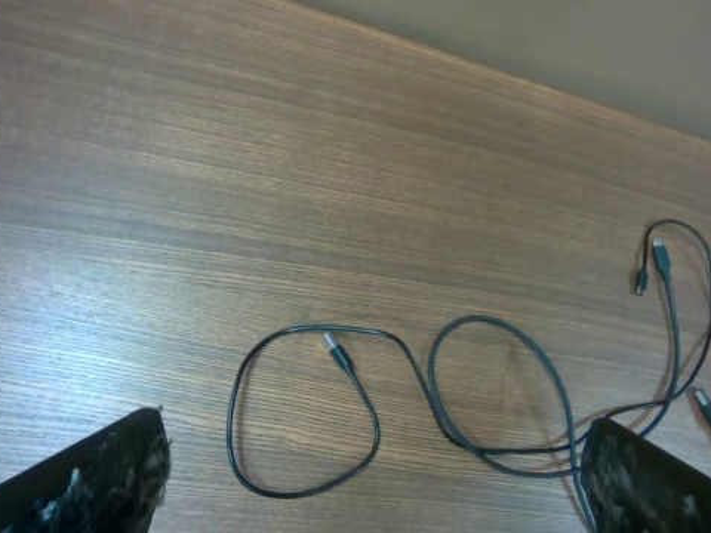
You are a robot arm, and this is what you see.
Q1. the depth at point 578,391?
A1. 38.7 cm

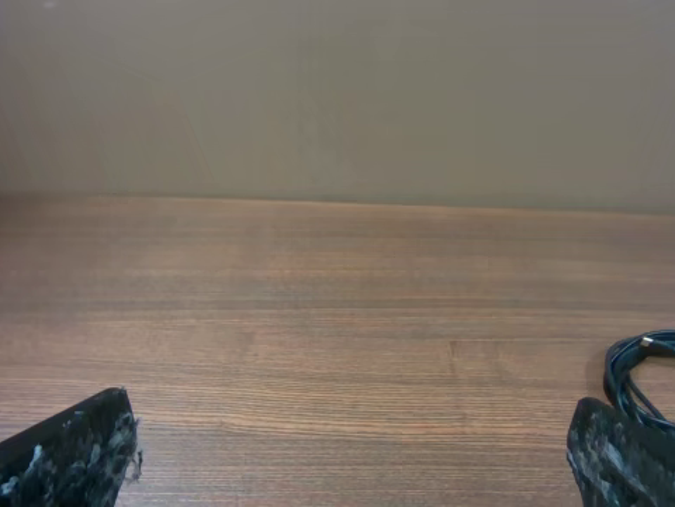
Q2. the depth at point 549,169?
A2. 59.9 cm

